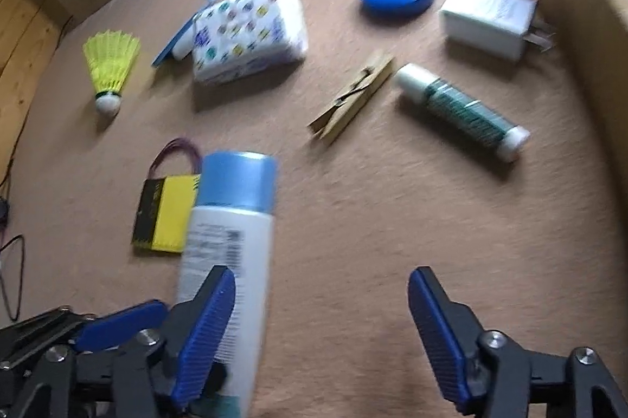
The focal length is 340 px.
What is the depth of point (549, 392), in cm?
5.9
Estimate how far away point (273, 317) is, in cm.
15.6
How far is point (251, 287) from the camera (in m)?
0.153
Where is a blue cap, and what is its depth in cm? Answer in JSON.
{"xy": [235, 179], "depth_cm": 16.6}
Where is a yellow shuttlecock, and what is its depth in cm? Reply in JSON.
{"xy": [111, 52], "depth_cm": 25.5}
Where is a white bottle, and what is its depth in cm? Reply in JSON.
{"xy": [232, 214], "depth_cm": 16.1}
